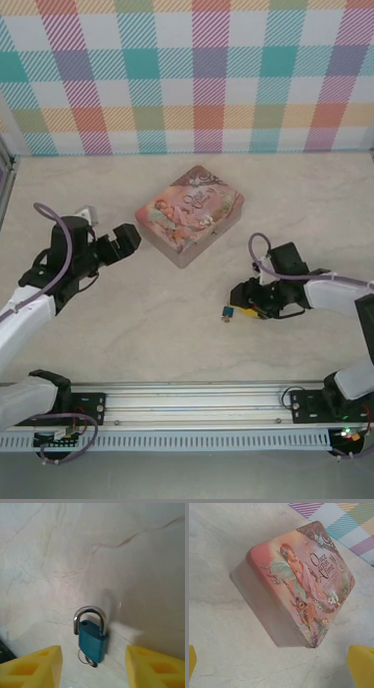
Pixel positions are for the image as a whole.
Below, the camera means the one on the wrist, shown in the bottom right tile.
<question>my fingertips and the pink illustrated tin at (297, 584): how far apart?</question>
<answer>about 166 mm</answer>
